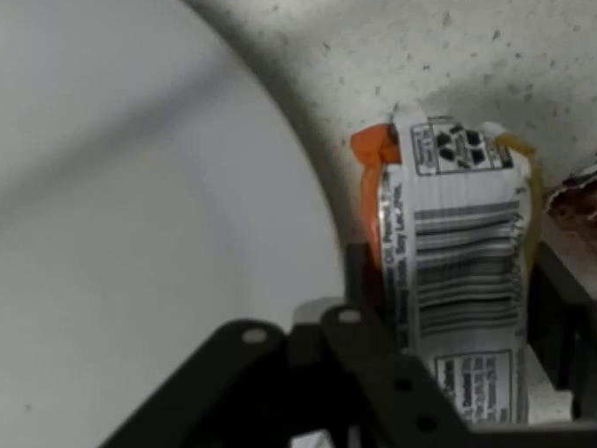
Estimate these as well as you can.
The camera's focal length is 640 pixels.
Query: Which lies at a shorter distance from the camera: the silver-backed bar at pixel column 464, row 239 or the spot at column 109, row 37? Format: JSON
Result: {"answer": "silver-backed bar at pixel column 464, row 239"}
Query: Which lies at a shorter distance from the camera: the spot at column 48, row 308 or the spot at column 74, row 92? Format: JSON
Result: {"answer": "spot at column 74, row 92"}
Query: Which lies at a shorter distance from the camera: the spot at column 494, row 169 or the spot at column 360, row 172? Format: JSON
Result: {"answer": "spot at column 494, row 169"}
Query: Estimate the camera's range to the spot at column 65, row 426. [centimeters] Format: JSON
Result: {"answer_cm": 24.0}
